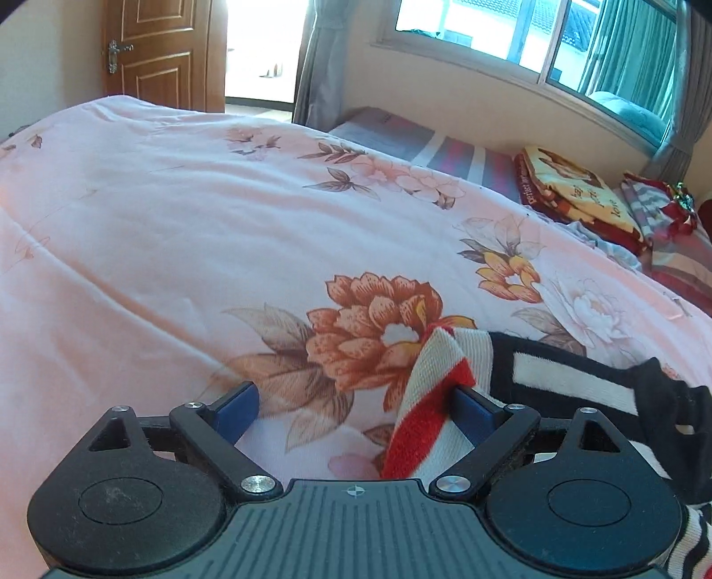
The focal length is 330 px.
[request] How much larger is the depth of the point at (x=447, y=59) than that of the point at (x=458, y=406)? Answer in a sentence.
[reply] Along the optical axis, the point at (x=447, y=59) is offset behind the point at (x=458, y=406) by 114.6 cm.
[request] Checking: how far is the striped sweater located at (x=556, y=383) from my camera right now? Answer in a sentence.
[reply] Relative to the camera, the striped sweater located at (x=556, y=383) sits at a depth of 16.2 cm.
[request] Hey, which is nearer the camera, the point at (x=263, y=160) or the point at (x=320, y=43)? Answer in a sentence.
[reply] From the camera's viewpoint, the closer of the point at (x=263, y=160) and the point at (x=320, y=43) is the point at (x=263, y=160).
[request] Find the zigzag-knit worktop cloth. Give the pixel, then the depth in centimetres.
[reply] I can't see the zigzag-knit worktop cloth here.
